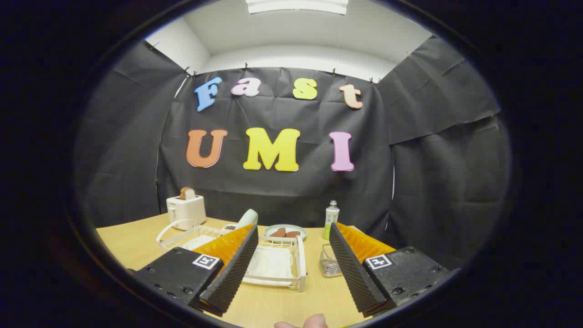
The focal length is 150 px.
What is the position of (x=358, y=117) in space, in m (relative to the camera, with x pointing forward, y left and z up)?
(0.996, -0.481, 0.442)

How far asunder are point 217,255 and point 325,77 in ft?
4.70

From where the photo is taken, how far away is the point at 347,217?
2.965 feet

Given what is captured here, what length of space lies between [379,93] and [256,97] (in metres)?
1.11

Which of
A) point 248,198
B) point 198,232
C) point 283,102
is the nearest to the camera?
point 198,232

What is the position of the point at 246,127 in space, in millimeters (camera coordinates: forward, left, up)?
(919, 331, 310)

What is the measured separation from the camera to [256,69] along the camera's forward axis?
98.2 centimetres

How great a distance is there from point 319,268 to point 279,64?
163.3 cm

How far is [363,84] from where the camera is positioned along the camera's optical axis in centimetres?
105.6

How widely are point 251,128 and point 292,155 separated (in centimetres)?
34.6

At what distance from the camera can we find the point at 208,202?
2.726ft

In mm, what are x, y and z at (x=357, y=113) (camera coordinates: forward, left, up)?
(1011, -486, 494)

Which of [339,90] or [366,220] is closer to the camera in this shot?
[366,220]

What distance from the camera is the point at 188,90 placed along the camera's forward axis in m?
0.91

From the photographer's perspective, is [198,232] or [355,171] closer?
[198,232]

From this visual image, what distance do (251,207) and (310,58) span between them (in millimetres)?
1614

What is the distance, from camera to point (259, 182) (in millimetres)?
885

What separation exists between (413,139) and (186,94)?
191.8 centimetres

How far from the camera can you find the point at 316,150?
3.119ft

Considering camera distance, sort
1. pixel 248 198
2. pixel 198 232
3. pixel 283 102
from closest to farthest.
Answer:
pixel 198 232 < pixel 248 198 < pixel 283 102

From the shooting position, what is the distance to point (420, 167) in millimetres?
681

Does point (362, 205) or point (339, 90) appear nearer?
point (362, 205)

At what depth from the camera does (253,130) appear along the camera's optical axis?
3.031 feet
